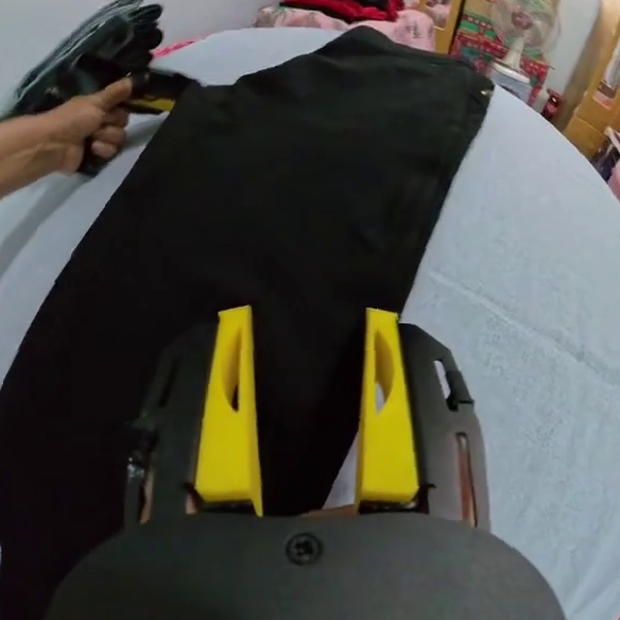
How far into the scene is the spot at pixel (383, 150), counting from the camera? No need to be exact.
10 inches

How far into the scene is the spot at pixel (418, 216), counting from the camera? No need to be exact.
10 inches

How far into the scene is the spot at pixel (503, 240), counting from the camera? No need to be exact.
10 inches

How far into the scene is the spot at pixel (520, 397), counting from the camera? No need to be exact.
7 inches

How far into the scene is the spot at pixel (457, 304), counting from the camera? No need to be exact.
9 inches

